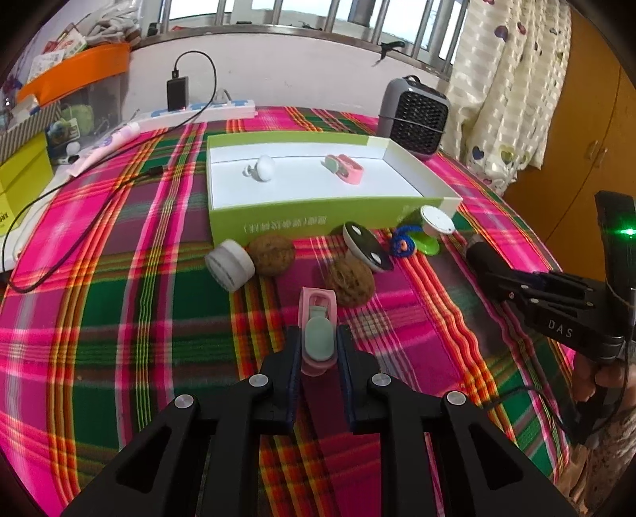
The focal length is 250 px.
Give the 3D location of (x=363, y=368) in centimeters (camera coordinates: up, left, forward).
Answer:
(-3.6, -1.7, 8.4)

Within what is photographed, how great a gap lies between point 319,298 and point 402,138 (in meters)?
0.32

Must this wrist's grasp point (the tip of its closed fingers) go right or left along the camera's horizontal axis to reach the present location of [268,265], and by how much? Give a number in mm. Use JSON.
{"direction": "left", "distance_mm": 28}

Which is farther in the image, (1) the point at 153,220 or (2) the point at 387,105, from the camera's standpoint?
(2) the point at 387,105

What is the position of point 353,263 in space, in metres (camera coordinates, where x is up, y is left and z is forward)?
(0.004, -0.021, 0.139)

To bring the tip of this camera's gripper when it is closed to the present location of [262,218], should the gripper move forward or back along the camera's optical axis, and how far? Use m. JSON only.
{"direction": "forward", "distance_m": 0.021}

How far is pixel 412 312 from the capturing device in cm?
15.6

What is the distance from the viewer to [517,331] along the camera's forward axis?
0.16m

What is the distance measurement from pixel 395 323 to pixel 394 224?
0.318 feet

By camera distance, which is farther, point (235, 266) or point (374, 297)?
point (374, 297)

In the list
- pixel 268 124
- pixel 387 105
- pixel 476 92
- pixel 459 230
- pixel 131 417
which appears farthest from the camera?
pixel 476 92

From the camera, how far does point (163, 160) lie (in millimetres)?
238

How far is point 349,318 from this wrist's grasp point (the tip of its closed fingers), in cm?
2.5

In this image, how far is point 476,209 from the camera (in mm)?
291

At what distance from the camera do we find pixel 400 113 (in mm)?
294

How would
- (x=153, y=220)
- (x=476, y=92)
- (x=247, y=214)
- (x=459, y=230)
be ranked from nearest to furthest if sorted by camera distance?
1. (x=247, y=214)
2. (x=153, y=220)
3. (x=459, y=230)
4. (x=476, y=92)

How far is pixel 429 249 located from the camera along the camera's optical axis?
7.79 inches

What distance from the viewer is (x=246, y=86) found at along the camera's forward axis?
46.1 cm

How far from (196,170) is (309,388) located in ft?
0.78

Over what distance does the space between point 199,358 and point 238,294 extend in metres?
0.05

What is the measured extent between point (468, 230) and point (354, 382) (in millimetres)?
249

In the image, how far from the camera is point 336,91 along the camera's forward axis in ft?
1.74

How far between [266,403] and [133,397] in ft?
0.28

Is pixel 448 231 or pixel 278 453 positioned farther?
pixel 448 231

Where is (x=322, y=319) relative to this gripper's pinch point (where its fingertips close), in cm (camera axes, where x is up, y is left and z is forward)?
(1.1, -0.3, -1.5)

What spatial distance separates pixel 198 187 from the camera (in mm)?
207

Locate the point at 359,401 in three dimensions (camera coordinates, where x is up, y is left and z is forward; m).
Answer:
(-0.042, -0.013, 0.071)
